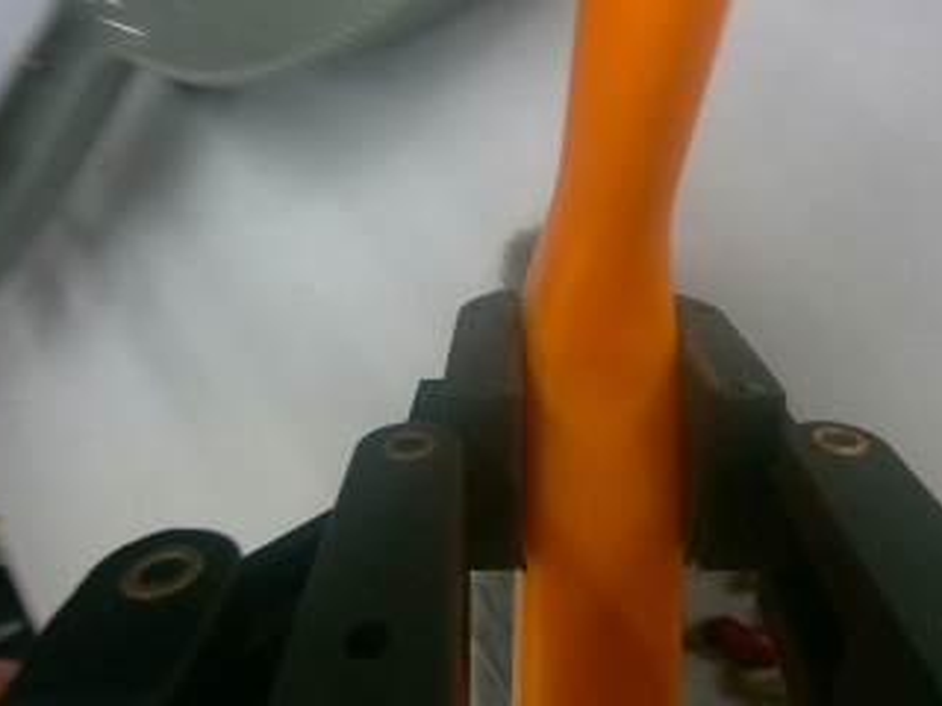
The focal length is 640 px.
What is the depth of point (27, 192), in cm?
18.0
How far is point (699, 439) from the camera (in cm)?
7.7
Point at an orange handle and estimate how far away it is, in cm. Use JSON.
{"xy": [596, 657], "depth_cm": 7.7}
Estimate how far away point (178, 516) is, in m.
0.194
